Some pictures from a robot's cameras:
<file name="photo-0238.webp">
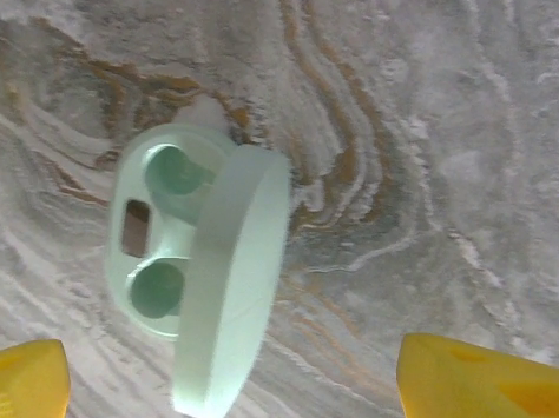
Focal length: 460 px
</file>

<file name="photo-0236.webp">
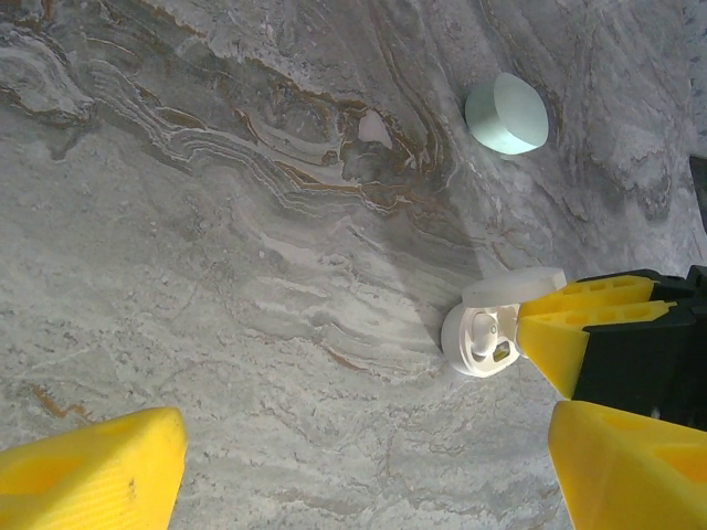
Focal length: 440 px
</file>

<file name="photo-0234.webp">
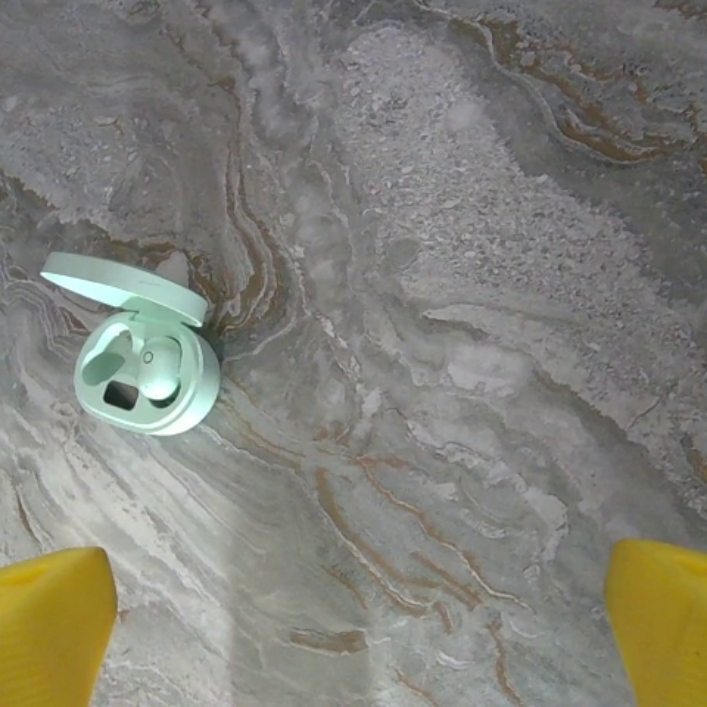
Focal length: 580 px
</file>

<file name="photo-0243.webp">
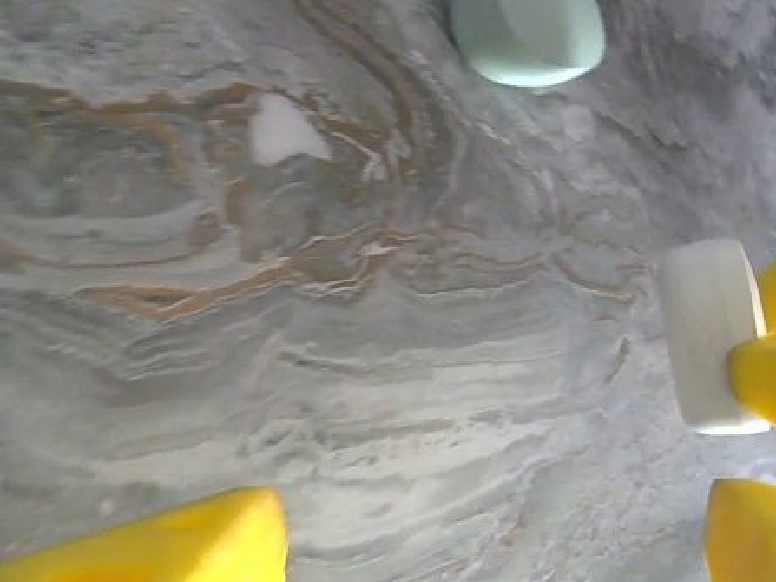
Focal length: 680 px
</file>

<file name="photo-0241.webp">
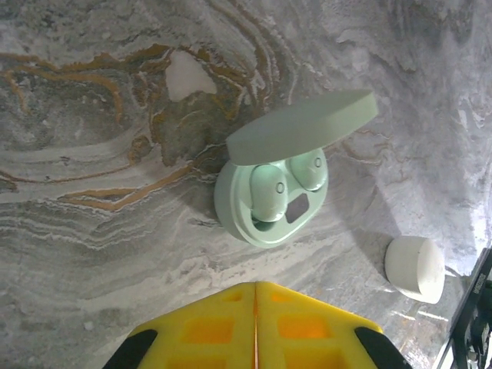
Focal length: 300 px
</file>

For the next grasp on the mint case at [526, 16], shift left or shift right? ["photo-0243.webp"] Looks like right.
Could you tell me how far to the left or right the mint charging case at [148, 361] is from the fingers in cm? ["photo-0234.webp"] Just about 6.9 centimetres left.
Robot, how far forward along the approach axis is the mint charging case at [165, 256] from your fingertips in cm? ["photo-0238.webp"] 3.5 centimetres forward.
